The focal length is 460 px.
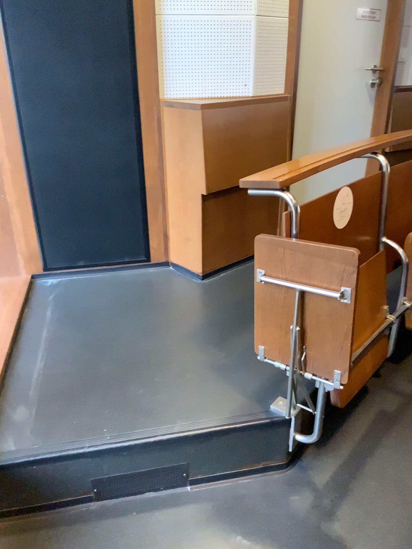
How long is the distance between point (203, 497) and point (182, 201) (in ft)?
4.62

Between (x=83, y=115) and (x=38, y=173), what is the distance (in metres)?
0.36

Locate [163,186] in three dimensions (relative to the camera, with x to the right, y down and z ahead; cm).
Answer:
(-22, -43, 240)

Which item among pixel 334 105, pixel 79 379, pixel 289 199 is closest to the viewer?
pixel 289 199

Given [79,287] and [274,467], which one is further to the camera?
[79,287]

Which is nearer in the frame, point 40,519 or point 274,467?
point 40,519

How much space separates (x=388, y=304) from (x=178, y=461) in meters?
0.92

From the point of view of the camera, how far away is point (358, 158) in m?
1.74

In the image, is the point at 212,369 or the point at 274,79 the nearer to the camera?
the point at 212,369

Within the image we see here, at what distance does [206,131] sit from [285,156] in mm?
662

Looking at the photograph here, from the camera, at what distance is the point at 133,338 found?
1949 mm

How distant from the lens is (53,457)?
1.38 m

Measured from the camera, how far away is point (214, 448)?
4.93 ft

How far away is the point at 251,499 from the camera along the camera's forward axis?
1493mm

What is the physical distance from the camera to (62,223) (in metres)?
2.40

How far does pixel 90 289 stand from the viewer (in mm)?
2367

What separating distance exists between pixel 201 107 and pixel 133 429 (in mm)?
1448

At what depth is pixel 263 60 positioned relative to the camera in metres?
2.36

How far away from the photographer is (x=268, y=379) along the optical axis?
1675mm

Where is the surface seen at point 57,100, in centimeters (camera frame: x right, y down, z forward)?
(-69, -79, 215)

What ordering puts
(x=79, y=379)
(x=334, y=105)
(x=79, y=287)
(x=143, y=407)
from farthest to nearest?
(x=334, y=105)
(x=79, y=287)
(x=79, y=379)
(x=143, y=407)

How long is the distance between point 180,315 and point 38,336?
0.62m

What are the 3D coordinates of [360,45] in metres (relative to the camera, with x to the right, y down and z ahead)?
(0.96, -1.38, 2.84)
